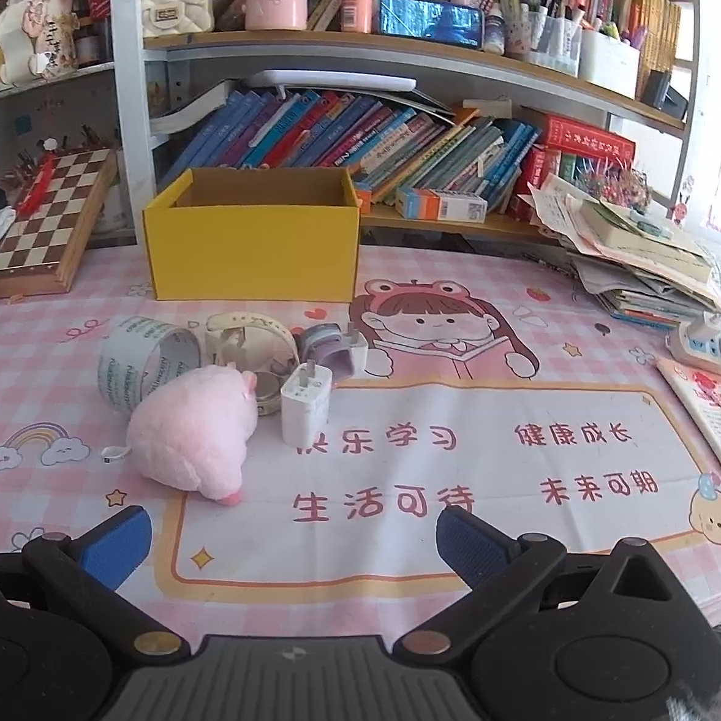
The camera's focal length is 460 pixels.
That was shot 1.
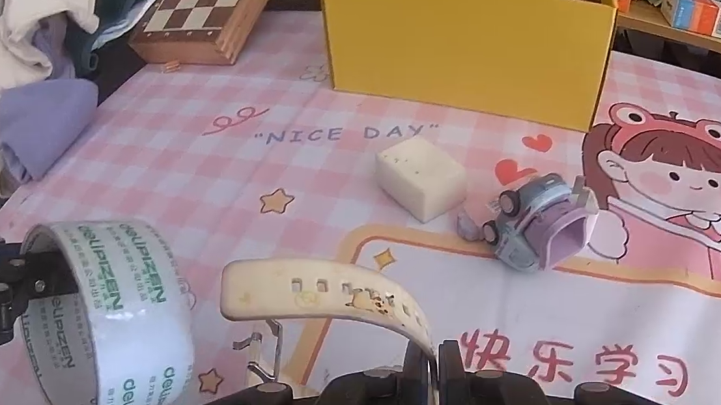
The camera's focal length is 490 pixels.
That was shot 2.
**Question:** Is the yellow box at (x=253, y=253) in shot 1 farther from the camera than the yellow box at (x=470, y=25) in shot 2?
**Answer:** yes

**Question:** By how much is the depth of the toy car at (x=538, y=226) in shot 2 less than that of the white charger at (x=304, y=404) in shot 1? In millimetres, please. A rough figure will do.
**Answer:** 64 millimeters

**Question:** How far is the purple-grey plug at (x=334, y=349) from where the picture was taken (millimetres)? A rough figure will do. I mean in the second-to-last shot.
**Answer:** 364 millimeters

